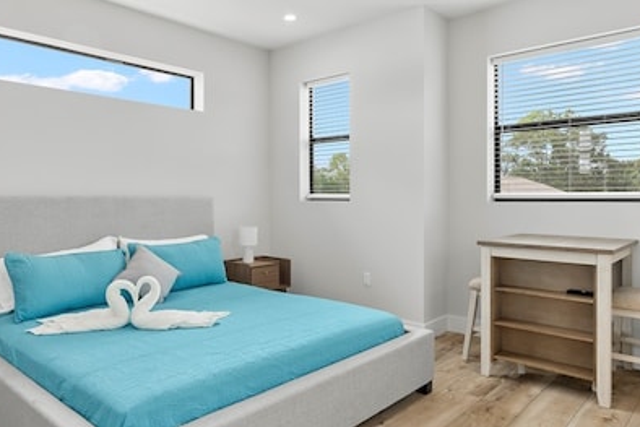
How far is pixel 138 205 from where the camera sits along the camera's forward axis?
3815mm

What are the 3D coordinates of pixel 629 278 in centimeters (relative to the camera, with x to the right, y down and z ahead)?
(208, 44, 364)

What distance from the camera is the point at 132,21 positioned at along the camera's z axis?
3858mm

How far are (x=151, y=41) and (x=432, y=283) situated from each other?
10.2ft

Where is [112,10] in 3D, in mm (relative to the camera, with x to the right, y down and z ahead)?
(-1629, -1595, 3717)

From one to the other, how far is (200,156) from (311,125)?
1.21 metres

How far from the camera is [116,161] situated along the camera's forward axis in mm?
3774

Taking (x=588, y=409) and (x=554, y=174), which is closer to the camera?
(x=588, y=409)

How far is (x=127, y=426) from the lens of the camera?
162 cm

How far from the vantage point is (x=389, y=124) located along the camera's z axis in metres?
4.32

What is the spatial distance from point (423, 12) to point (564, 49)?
1.08 meters

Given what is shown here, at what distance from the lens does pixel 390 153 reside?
4.32m

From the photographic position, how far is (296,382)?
2.25 meters

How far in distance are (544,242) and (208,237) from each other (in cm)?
240

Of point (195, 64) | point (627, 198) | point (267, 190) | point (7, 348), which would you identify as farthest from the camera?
point (267, 190)

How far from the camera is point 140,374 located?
1.91m

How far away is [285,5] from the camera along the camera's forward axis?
12.9ft

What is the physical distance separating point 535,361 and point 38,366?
2.92 m

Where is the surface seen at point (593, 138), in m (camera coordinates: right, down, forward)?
(1.95, -0.55, 3.81)

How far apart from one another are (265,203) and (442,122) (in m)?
1.91

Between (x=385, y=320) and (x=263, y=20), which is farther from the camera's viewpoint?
(x=263, y=20)

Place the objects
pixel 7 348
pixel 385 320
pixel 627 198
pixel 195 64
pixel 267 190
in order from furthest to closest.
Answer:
pixel 267 190 → pixel 195 64 → pixel 627 198 → pixel 385 320 → pixel 7 348

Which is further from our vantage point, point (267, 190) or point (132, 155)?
point (267, 190)
